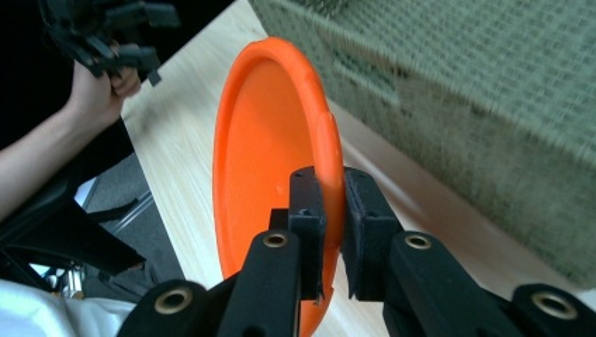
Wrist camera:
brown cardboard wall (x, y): No brown cardboard wall in view
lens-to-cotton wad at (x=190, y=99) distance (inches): Not in the image
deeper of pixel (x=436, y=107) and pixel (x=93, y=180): pixel (x=93, y=180)
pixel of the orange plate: (x=263, y=156)
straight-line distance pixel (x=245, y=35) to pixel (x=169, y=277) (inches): 15.2
